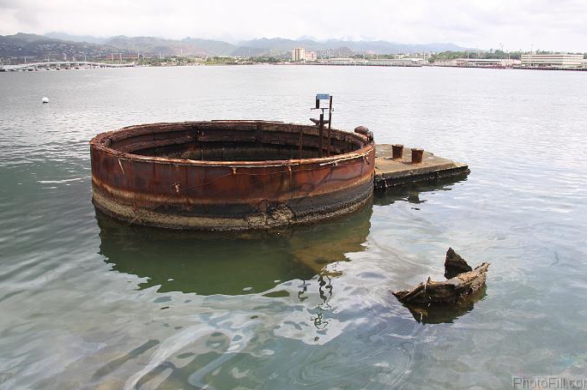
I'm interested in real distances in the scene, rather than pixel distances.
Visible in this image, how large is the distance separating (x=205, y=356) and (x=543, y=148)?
26283mm

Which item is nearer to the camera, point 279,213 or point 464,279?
point 464,279

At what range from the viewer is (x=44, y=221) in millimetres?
12433

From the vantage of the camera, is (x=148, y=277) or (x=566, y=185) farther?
(x=566, y=185)

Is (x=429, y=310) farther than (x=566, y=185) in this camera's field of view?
No

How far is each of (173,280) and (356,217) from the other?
20.6ft

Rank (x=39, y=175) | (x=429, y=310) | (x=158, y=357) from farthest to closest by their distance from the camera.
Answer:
(x=39, y=175) > (x=429, y=310) > (x=158, y=357)

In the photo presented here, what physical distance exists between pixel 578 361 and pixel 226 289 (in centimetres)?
647

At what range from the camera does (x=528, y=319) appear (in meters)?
8.16

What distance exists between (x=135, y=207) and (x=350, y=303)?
6633 mm

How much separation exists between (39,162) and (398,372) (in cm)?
1872

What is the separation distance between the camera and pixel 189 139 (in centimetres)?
1817

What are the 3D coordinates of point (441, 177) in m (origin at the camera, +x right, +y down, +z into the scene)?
(6.36, -0.74, 18.65)

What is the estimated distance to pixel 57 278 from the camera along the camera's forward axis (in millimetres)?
9342

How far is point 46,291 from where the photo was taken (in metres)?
8.80

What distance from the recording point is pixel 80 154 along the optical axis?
2142 cm

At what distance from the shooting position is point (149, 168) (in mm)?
11325

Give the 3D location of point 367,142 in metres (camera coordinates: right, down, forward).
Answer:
(2.61, -1.84, 15.30)

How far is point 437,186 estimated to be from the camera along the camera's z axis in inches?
702

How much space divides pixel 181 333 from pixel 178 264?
9.39 feet

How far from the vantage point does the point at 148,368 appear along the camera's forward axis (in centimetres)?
660

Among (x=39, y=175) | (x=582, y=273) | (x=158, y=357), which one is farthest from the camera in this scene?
(x=39, y=175)

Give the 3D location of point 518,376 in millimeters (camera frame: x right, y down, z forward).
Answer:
(3489, 2817, 6682)
